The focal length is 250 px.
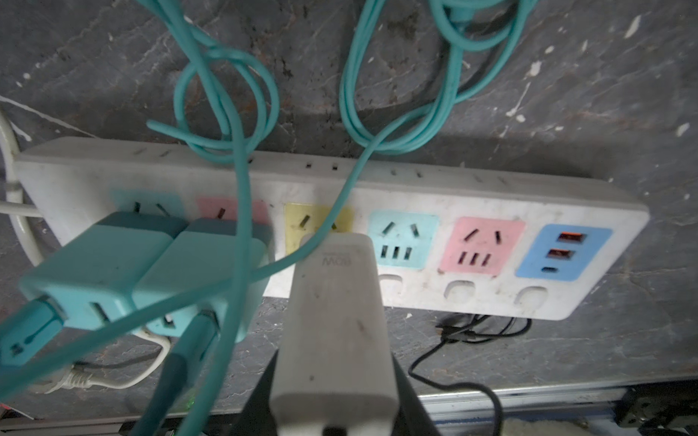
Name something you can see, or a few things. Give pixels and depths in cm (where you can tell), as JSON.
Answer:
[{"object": "power strip", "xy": [478, 194], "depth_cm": 11.9}, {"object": "white charger", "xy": [334, 310]}]

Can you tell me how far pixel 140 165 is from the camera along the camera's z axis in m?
0.110

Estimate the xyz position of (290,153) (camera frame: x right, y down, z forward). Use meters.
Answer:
(-0.033, -0.034, 0.137)

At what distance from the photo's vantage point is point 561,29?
0.111 metres

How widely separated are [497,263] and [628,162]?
0.085m

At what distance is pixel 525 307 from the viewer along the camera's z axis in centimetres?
15.7

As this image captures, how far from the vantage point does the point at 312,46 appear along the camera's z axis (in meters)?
0.112

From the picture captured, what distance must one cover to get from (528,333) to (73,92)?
34.3 cm

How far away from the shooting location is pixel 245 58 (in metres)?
0.102

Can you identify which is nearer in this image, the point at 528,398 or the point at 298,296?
the point at 298,296

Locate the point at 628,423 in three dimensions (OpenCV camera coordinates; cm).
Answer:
(29.0, 19.9, 28.1)

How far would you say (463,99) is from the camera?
0.121m

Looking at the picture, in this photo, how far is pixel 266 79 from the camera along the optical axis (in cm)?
11.0

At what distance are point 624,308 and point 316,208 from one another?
0.817 ft

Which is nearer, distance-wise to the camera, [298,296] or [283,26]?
[298,296]

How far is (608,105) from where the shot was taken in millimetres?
127

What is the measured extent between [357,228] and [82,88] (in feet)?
0.501

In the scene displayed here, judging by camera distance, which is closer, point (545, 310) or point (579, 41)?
point (579, 41)
